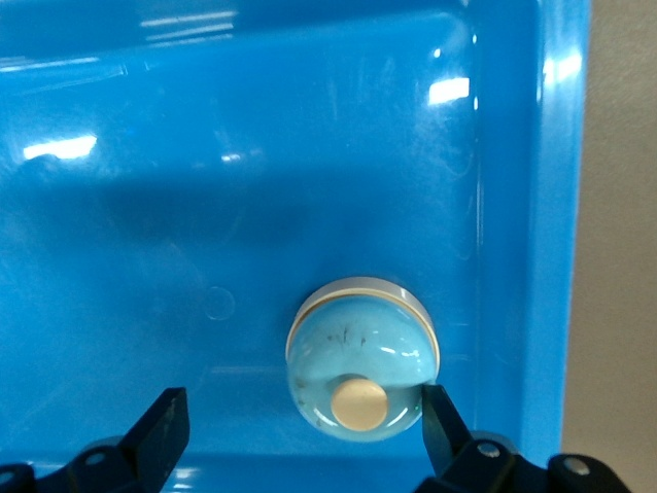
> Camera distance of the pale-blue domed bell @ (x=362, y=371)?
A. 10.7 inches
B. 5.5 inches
B
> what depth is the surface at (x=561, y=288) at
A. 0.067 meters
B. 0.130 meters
B
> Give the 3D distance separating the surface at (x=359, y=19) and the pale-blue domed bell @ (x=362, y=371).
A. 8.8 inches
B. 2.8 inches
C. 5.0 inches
C
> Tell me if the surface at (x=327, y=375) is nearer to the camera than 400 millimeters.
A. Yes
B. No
A
